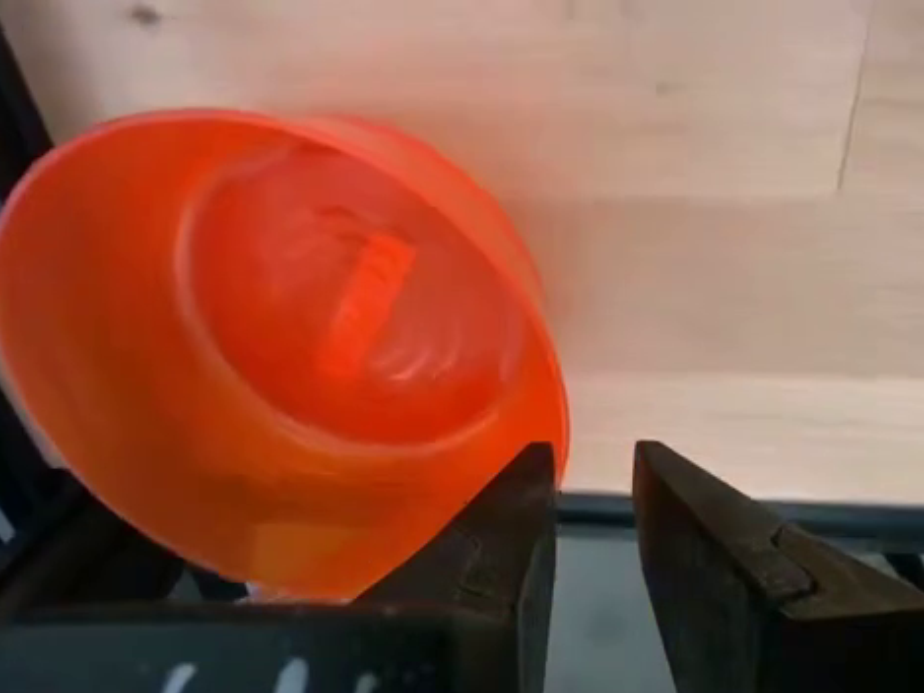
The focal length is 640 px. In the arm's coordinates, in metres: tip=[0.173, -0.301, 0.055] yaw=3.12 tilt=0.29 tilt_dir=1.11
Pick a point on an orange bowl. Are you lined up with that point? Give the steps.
Orange bowl: at (276, 335)
Going straight down, the gripper lands at: (607, 298)
Error right in the image ≈ -0.086 m
Error up in the image ≈ -0.011 m
Image right, in the arm's axes = (cos(yaw), sin(yaw)) = (cos(3.12), sin(3.12)) = (-1.000, 0.022)
Image up, in the arm's axes = (-sin(yaw), cos(yaw)) = (-0.022, -1.000)
Move = error right · image right + error up · image up = -0.086 · (-1.000, 0.022) + (-0.011) · (-0.022, -1.000) = (0.086, 0.009) m
New position = tip + move = (0.173, -0.301) + (0.086, 0.009) = (0.259, -0.292) m
Length of the move = √(0.086² + 0.009²) = 0.086 m
Lined up (within 0.02 m)? 0.086 ≥ 0.02, so no
